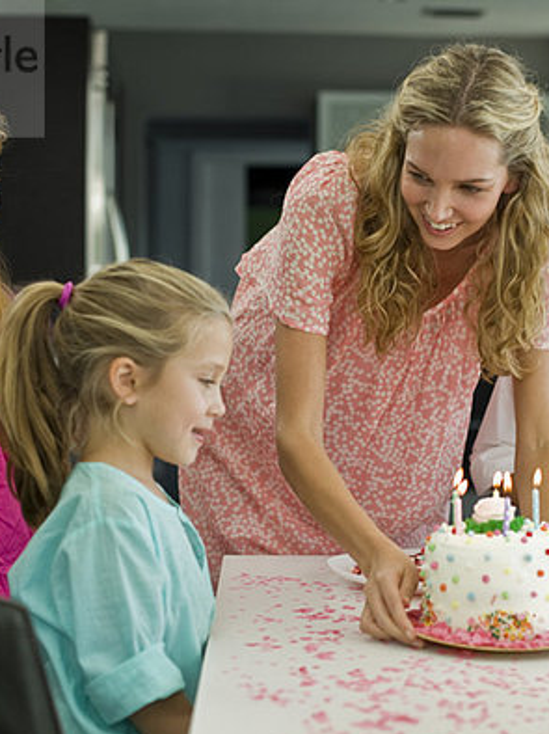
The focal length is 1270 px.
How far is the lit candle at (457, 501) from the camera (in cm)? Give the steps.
Opposite edges: (461, 469), (455, 533)
Real size ≈ 6.8 cm
Size in pixels = √((461 - 455)² + (533 - 469)²) = 64 px
Depth = focal length · real size / size in pixels = 1270 · 6.8 / 64 = 134.9 cm
